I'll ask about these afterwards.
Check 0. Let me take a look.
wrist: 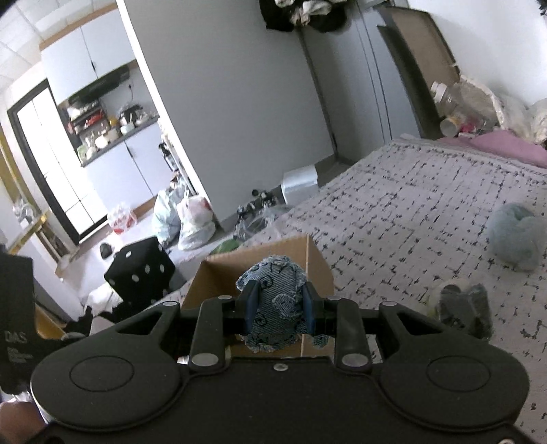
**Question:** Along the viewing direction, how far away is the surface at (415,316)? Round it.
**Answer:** 7 cm

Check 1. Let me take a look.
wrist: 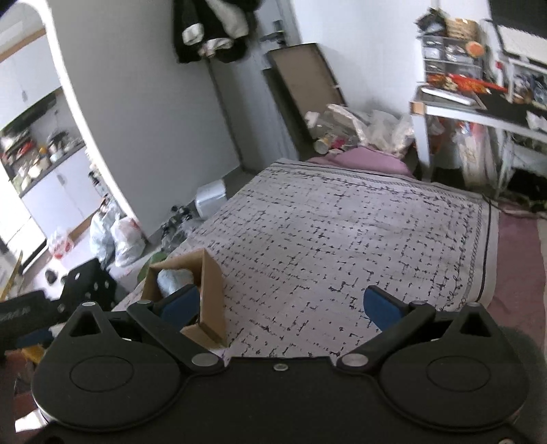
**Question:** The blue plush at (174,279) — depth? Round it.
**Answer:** 48 cm

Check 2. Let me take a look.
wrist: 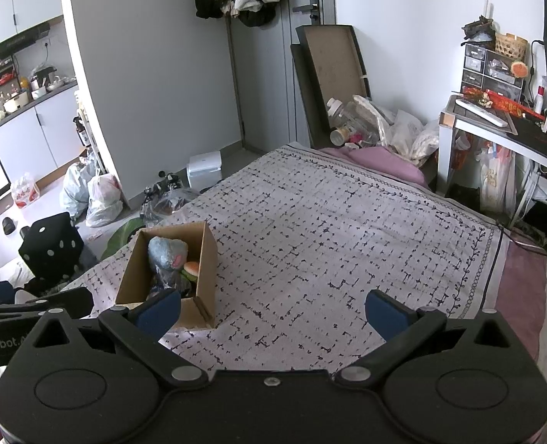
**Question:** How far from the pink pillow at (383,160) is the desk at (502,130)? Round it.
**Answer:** 40 cm

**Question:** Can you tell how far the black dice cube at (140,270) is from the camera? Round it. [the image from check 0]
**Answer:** 105 cm

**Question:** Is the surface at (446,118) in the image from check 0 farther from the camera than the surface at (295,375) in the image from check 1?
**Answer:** yes

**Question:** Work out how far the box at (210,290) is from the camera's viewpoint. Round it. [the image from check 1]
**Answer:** 46 cm

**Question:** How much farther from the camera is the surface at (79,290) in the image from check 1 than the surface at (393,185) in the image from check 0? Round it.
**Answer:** 55 cm

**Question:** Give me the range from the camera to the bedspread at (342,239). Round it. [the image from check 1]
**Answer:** 57 cm

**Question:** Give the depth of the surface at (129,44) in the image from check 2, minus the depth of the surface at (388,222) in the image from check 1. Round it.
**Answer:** 58 cm

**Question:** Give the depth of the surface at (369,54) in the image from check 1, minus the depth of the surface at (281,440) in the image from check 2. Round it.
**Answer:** 85 cm

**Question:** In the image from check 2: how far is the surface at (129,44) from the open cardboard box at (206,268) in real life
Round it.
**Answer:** 134 cm

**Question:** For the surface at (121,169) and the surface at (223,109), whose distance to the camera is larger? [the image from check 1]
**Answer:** the surface at (223,109)

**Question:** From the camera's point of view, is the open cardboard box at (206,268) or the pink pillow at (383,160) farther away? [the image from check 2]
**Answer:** the pink pillow

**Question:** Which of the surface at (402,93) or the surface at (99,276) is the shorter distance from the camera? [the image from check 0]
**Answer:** the surface at (402,93)

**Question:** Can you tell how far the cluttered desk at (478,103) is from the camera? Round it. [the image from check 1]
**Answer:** 47 cm

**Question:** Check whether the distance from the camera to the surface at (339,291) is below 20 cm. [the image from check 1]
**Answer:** no

